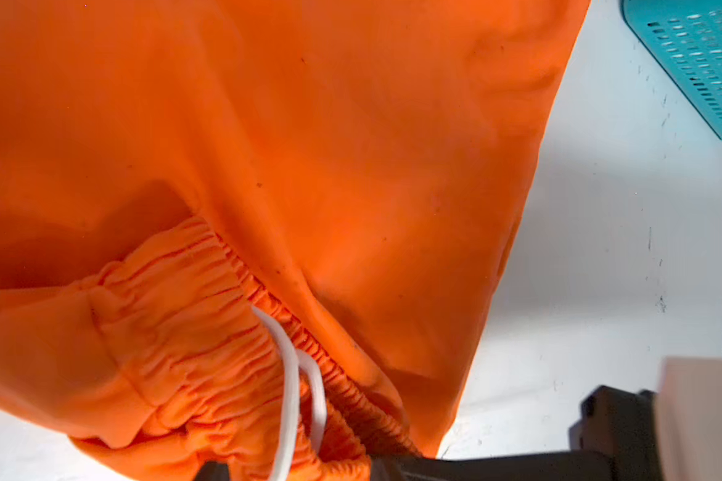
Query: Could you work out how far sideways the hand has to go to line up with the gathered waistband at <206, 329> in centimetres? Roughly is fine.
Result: 3 left
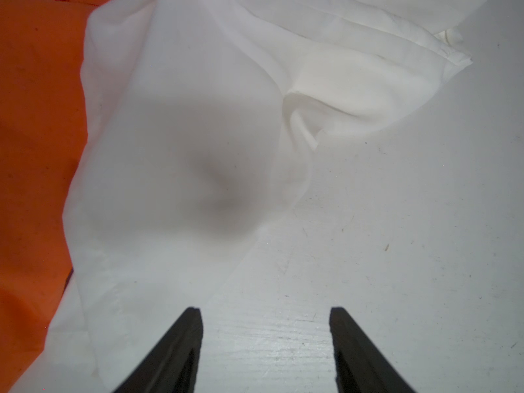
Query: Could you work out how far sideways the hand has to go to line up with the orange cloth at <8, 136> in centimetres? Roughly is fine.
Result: 17 left
